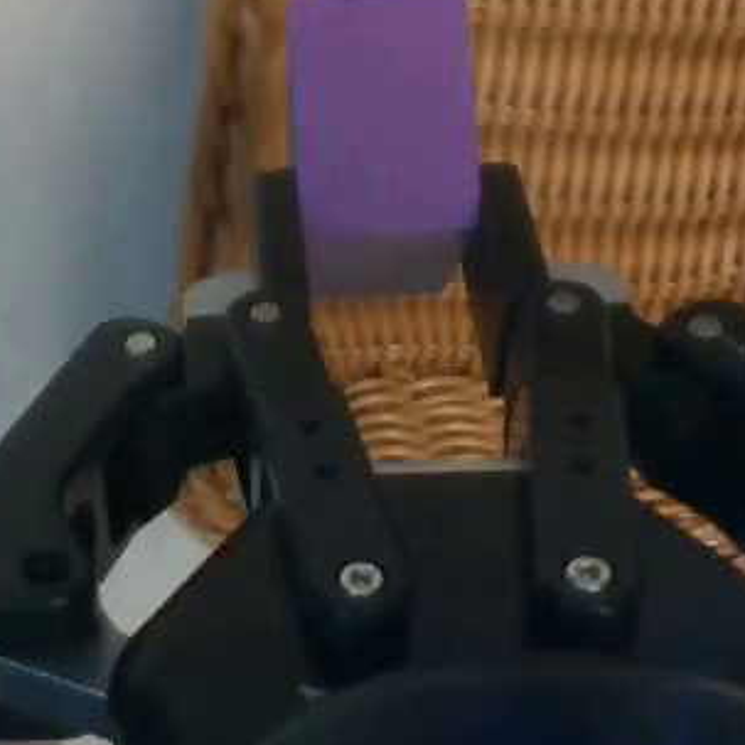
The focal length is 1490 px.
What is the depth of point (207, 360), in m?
0.187
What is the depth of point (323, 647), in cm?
13.5
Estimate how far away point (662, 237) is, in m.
0.407
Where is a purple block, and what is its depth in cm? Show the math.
Position in the image: (382, 124)
Edge pixels: (291, 147), (477, 134)
Span in the image = √((477 − 291)² + (147 − 134)²) = 186 px
Real span ≈ 2.6 cm
Depth = focal length × real span / span in the image = 1490 × 2.6 / 186 = 20.8 cm
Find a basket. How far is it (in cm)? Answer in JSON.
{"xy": [660, 72], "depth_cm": 37.8}
